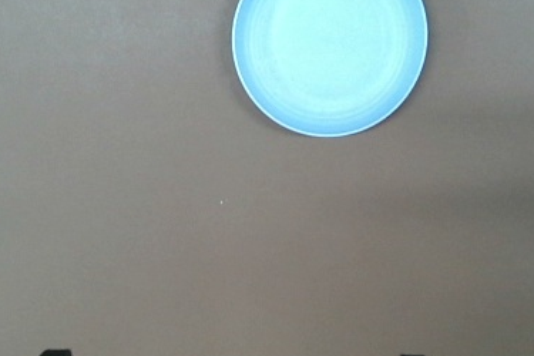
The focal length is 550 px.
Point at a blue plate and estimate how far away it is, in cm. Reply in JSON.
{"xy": [331, 19], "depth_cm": 57.6}
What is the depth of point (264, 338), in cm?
67.0
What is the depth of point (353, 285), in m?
0.647
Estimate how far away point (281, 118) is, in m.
0.587
